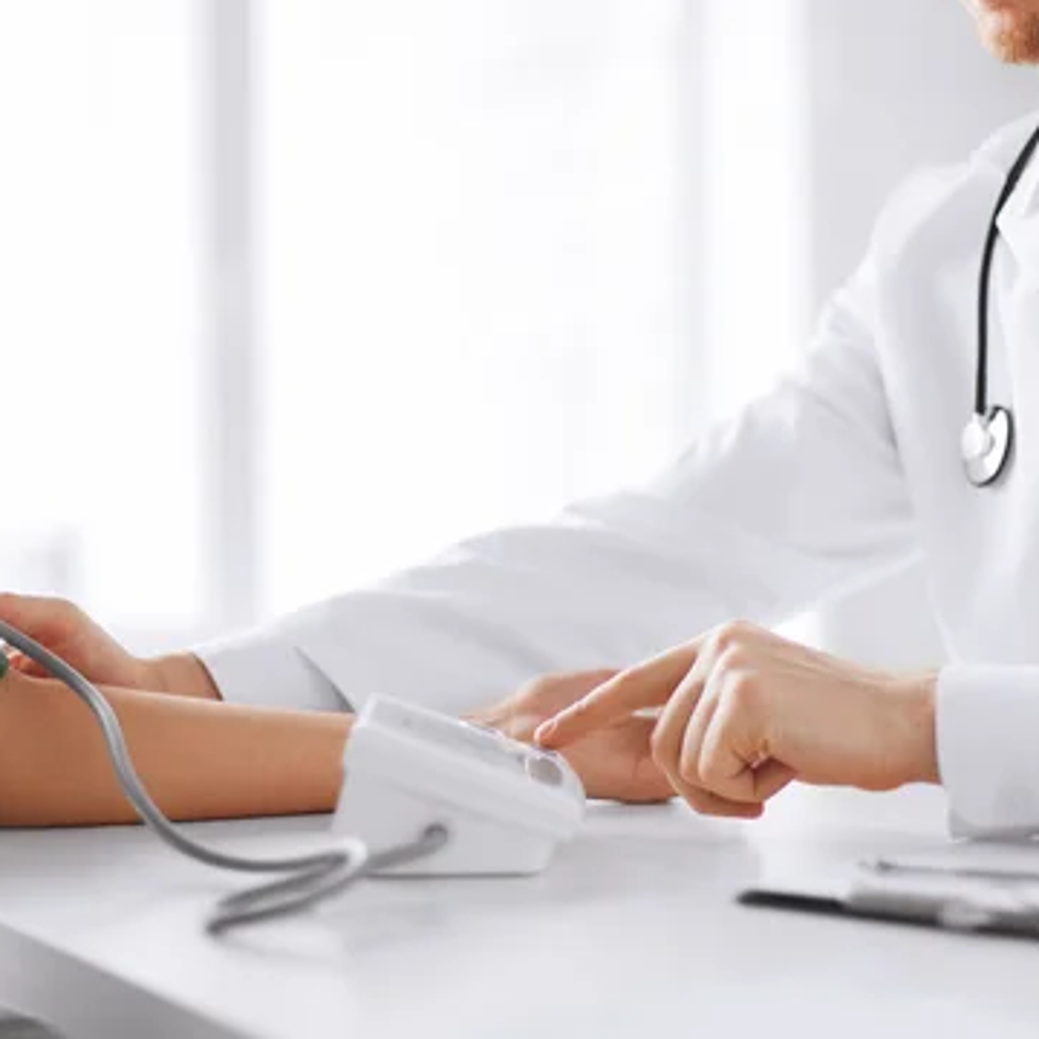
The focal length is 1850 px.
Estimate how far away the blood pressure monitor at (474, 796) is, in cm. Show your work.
Edge pixels: (337, 800), (585, 798)
True size ≈ 9.5 cm
Apparent size = sqrt((585 - 337)^2 + (800 - 798)^2) = 248 px
Distance = focal length * true size / apparent size = 1850 * 9.5 / 248 = 70.9 cm
